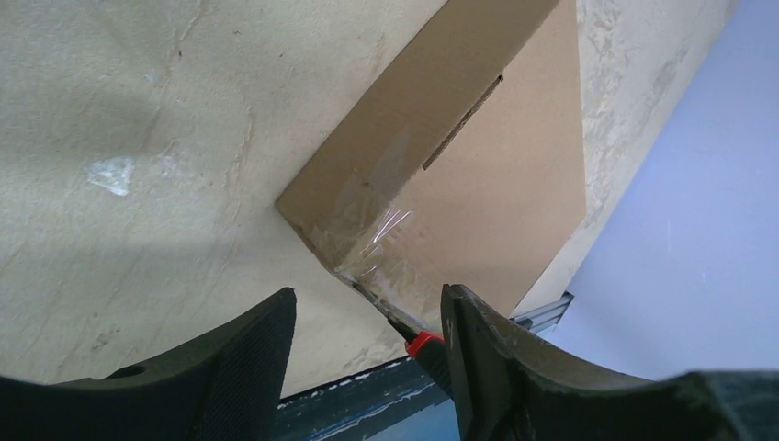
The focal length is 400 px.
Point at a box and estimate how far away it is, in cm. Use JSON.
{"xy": [431, 201], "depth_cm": 19.8}
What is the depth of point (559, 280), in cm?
70.8
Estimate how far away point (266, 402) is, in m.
0.114
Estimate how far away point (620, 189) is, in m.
0.681
